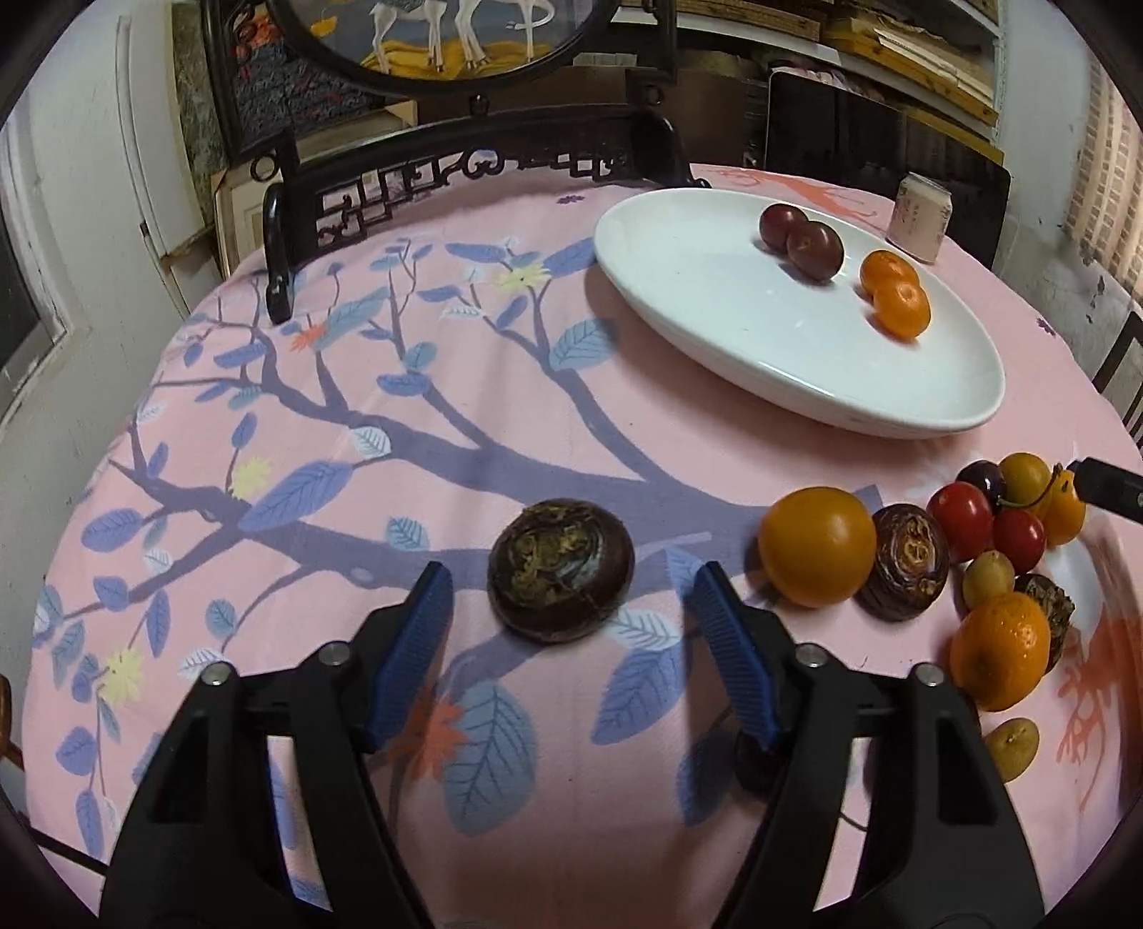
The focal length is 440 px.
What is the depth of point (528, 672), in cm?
11.1
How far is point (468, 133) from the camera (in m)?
0.283
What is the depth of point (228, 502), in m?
0.150
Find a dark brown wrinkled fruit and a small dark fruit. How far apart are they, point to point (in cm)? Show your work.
Dark brown wrinkled fruit: at (561, 567), depth ≈ 10.7 cm
Small dark fruit: at (753, 761), depth ≈ 8.9 cm
Difference across the image ≈ 7.5 cm
Depth difference = 10.7 − 8.9 = 1.8 cm
Total distance = √(difference across the image² + depth difference²) = √(7.5² + 1.8²) = 7.7 cm
